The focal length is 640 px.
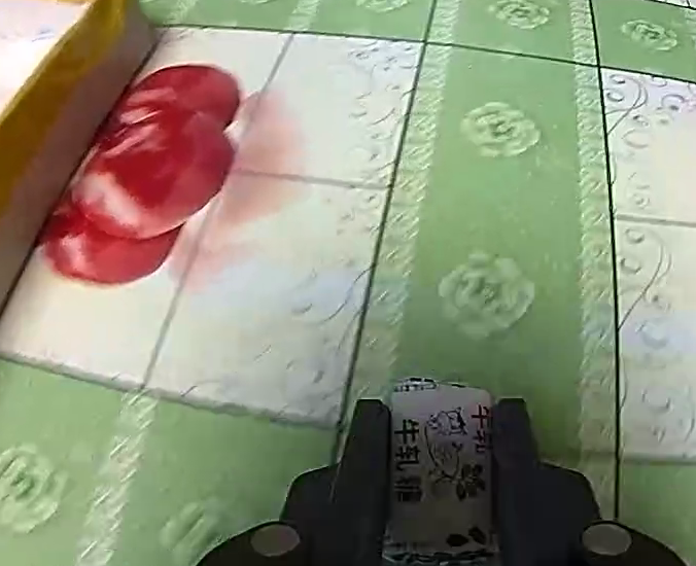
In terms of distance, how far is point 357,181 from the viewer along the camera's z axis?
17.3cm

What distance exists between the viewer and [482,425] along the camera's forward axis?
0.117 metres

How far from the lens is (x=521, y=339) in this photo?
14.4cm

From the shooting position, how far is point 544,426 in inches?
5.18

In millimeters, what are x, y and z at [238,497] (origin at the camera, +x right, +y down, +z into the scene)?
(-24, 45, 127)

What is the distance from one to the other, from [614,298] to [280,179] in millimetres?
95

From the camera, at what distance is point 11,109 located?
13.8cm

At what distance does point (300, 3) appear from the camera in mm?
223

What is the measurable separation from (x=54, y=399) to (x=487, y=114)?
0.146m

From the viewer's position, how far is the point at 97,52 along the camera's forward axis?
17.1cm

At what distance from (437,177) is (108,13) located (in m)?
0.111

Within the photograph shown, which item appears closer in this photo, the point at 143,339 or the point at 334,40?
the point at 143,339

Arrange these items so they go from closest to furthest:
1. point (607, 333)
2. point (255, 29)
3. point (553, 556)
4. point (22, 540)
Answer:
point (553, 556) < point (22, 540) < point (607, 333) < point (255, 29)

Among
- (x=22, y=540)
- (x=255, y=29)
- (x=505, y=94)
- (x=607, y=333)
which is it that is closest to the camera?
(x=22, y=540)

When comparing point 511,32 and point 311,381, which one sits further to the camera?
point 511,32

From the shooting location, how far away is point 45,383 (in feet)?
0.467

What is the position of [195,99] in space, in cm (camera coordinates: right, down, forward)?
(-5.0, -5.8, 19.5)

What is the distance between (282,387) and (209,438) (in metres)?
0.020

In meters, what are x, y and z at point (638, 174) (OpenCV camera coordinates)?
(0.084, -0.032, 0.170)

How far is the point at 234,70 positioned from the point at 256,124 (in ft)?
0.096

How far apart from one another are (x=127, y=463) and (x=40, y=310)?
0.050 metres

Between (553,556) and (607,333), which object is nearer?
(553,556)

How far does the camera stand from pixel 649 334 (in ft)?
0.464
